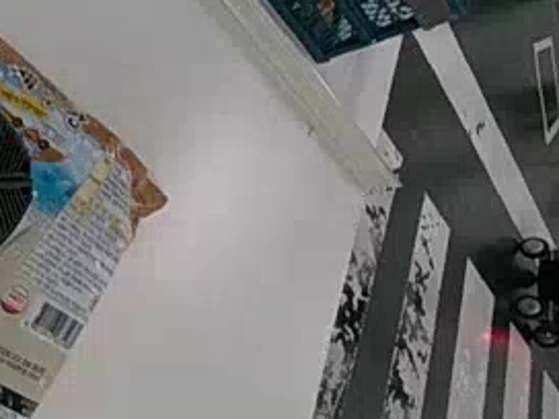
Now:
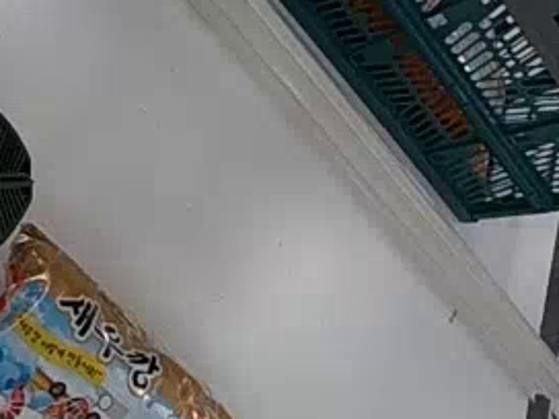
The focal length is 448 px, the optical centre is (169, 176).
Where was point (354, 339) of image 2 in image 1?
[235, 142]
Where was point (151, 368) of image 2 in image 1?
[80, 118]
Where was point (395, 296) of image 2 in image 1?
[266, 114]
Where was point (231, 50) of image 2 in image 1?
out of view
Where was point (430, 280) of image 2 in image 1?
[293, 104]
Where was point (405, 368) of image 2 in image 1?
[275, 166]
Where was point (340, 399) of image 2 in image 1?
[225, 182]
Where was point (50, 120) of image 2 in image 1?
out of view
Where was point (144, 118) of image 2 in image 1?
out of view
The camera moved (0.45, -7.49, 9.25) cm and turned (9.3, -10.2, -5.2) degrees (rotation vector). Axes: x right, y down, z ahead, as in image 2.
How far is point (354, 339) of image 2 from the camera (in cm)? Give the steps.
Same point in image 1: (235, 142)
Lens distortion: small
Corrected for the turn = (235, 142) rotated by (-9.3, 10.2, 5.2) degrees = (319, 225)
Shift in y = 225 - 339 = -114 px
Pixels from centre = 225 - 176 = 49 px
Depth = (focal length * move down - pixels from centre * move ahead) / shift = (448 * (-7.49) - 49 * 9.25) / (-114) = (-3355.52 - 453.25) / (-114) = -3808.77 / (-114) = 33.4 cm
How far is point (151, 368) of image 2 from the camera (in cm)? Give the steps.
Same point in image 1: (80, 118)
Lens distortion: small
Corrected for the turn = (80, 118) rotated by (-9.3, 10.2, 5.2) degrees = (164, 187)
Shift in y = 187 - 368 = -181 px
Pixels from centre = 187 - 176 = 11 px
Depth = (focal length * move down - pixels from centre * move ahead) / shift = (448 * (-7.49) - 11 * 9.25) / (-181) = (-3355.52 - 101.75) / (-181) = -3457.27 / (-181) = 19.1 cm
